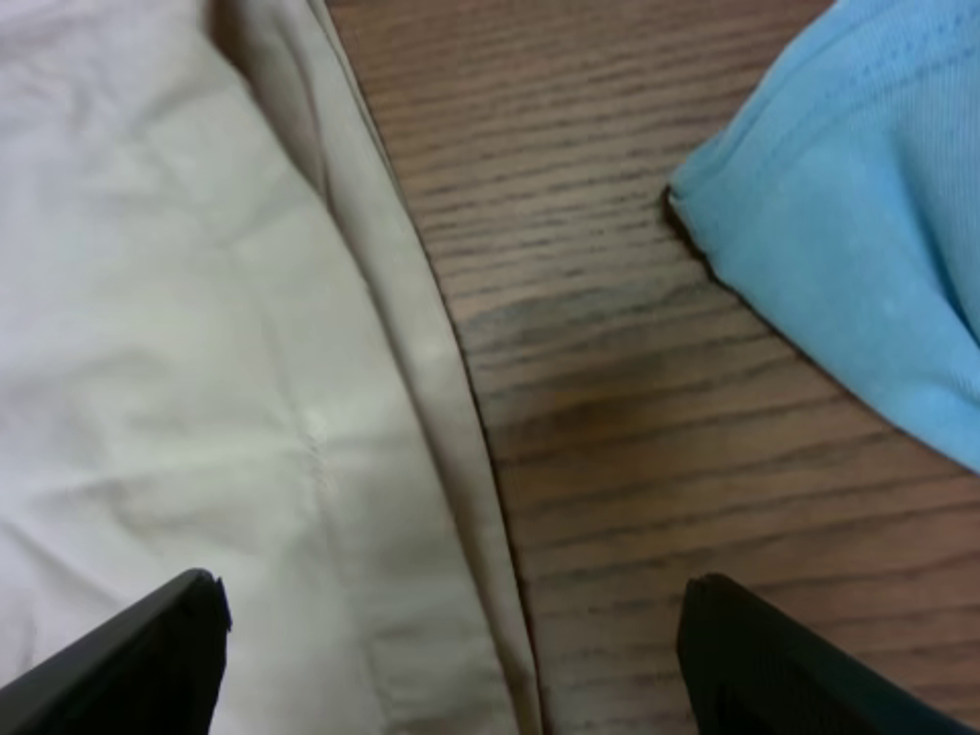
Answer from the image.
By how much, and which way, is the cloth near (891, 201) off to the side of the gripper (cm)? right 9.2
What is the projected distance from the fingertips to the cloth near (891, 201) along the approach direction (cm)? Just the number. 6.9
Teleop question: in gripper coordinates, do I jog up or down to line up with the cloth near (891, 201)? up
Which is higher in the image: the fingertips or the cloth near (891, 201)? the cloth near (891, 201)
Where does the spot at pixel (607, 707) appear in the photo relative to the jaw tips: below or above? below
